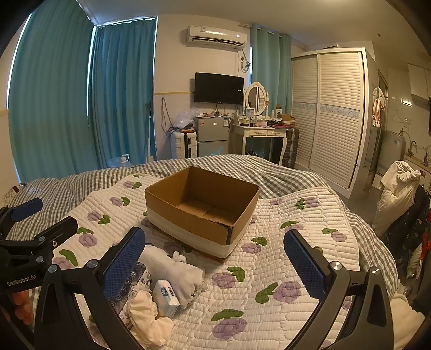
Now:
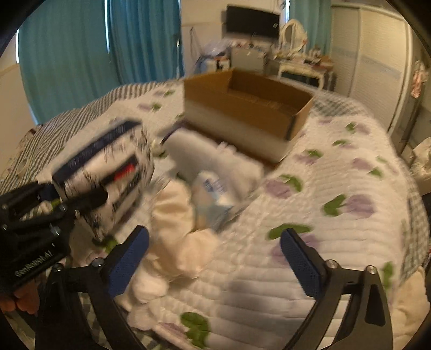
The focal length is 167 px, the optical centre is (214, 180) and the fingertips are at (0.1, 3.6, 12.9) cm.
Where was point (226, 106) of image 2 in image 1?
[178, 219]
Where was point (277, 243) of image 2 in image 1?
[218, 324]
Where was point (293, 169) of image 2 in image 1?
[240, 260]
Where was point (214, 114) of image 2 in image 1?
[169, 223]
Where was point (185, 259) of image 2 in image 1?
[152, 335]
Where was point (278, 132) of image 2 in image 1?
[220, 240]
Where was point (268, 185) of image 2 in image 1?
[216, 278]
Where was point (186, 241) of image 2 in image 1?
[152, 326]
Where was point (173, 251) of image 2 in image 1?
[144, 331]
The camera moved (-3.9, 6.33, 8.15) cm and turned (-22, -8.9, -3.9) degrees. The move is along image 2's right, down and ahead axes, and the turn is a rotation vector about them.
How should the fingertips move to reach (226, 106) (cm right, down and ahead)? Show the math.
Match in image 1: (178, 219)
Lens distortion: too large to triangulate
Depth ≈ 24.5 cm
Right of the camera ≈ 1.9 cm
Down from the camera ≈ -11.7 cm
Offset = (right, down, depth) - fingertips = (1.9, -11.7, 24.5) - (0.1, 3.6, 12.9) = (1.8, -15.3, 11.6) cm
Between the fingers? no
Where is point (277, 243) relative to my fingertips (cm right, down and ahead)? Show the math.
Match in image 1: (218, 324)
Lens distortion: too large to triangulate
Depth ≈ 15.4 cm
Right of the camera ≈ 6.5 cm
Down from the camera ≈ 6.4 cm
Offset = (right, down, depth) - fingertips = (6.5, 6.4, 15.4) - (0.1, 3.6, 12.9) = (6.4, 2.8, 2.5) cm
Between the fingers? no
